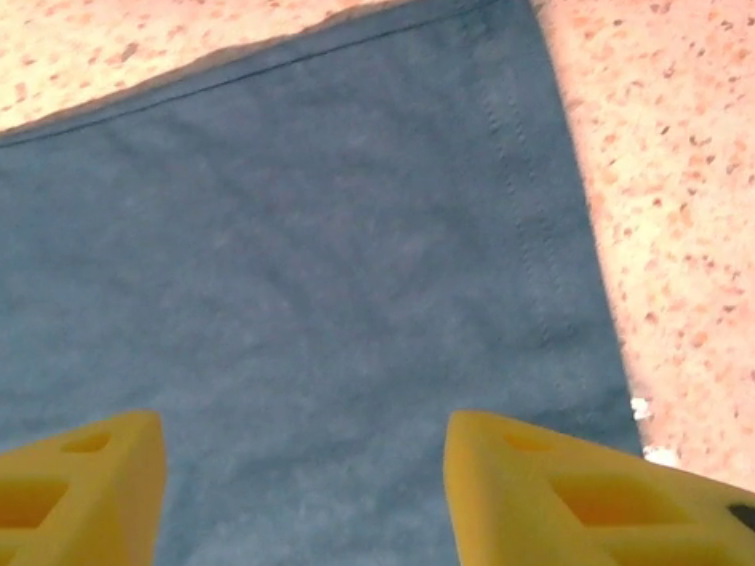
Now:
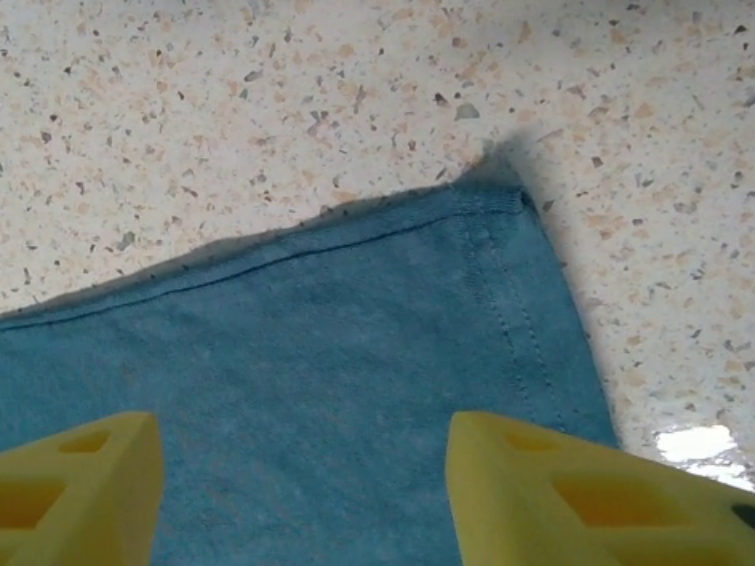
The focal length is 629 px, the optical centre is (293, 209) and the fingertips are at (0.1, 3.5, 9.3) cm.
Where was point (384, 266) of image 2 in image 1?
[385, 65]
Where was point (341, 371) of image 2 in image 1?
[336, 177]
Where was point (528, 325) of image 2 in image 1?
[517, 120]
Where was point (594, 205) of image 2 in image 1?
[579, 7]
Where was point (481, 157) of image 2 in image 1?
out of view
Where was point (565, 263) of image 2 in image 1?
[552, 63]
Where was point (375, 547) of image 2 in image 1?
[359, 361]
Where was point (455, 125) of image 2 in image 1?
out of view
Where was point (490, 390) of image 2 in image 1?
[478, 189]
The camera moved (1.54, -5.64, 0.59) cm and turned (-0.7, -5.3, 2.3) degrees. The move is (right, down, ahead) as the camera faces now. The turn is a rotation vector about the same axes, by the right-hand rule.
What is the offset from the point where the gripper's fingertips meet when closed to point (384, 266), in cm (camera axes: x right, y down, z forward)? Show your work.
In image 1: (385, 65)
Lens distortion: small
With the camera's turn undone = (385, 65) rotated by (0.7, 5.3, -2.3) degrees = (440, 49)
Disparity in y = 49 − 266 = -217 px
Pixels from centre = 49 − 209 = -160 px
Depth = (focal length × move down − pixels from centre × move ahead) / disparity = (629 × (-5.64) − (-160) × 0.59) / (-217) = (-3547.56 − (-94.4)) / (-217) = -3453.16 / (-217) = 15.9 cm
Right of the camera = (x − centre x) × depth / focal length = (384 − 293) × 15.9 / 629 = 2.3 cm
Down from the camera = (y − centre y) × depth / focal length = (266 − 209) × 15.9 / 629 = 1.4 cm
From the fingertips = (right, down, depth) − fingertips = (2.3, 1.4, 15.9) − (0.1, 3.5, 9.3) = (2.2, -2.1, 6.6) cm
Between the fingers? no
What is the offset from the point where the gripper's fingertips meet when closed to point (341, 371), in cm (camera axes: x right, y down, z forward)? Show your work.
In image 1: (336, 177)
Lens distortion: small
With the camera's turn undone = (336, 177) rotated by (0.7, 5.3, -2.3) degrees = (394, 166)
Disparity in y = 166 − 371 = -205 px
Pixels from centre = 166 − 209 = -43 px
Depth = (focal length × move down − pixels from centre × move ahead) / disparity = (629 × (-5.64) − (-43) × 0.59) / (-205) = (-3547.56 − (-25.37)) / (-205) = -3522.19 / (-205) = 17.2 cm
Right of the camera = (x − centre x) × depth / focal length = (341 − 293) × 17.2 / 629 = 1.3 cm
Down from the camera = (y − centre y) × depth / focal length = (371 − 209) × 17.2 / 629 = 4.4 cm
From the fingertips = (right, down, depth) − fingertips = (1.3, 4.4, 17.2) − (0.1, 3.5, 9.3) = (1.2, 0.9, 7.9) cm
Between the fingers? no
